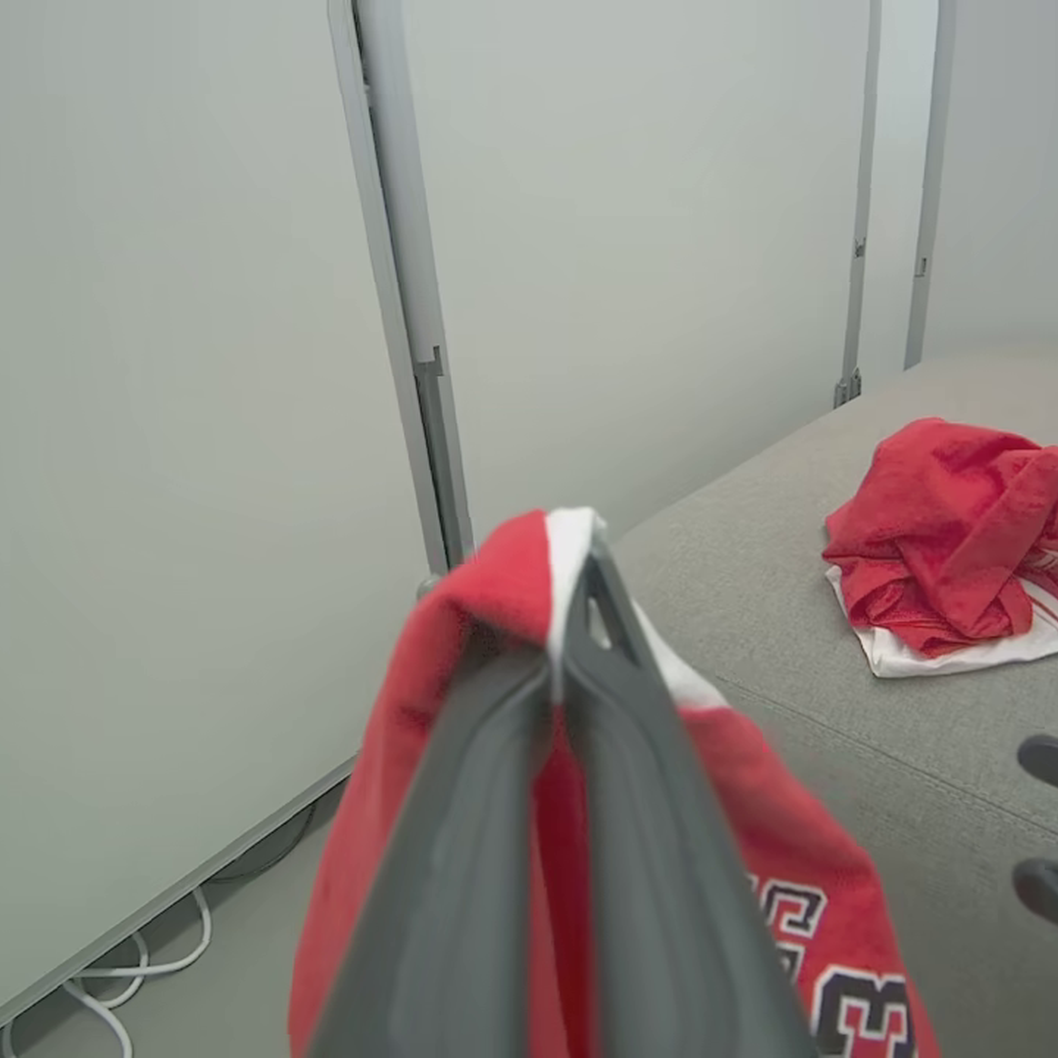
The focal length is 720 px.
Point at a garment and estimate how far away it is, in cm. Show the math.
Pixel: (976, 582)
Edges: (956, 424), (995, 663)
Span in pixels = √((995 - 956)² + (663 - 424)²) = 242 px
True span ≈ 15.7 cm
Distance from the camera = focal length · true span / span in pixels = 720 · 15.7 / 242 = 46.7 cm
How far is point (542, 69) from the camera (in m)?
0.796
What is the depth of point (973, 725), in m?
0.415
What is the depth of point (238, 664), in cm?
69.2
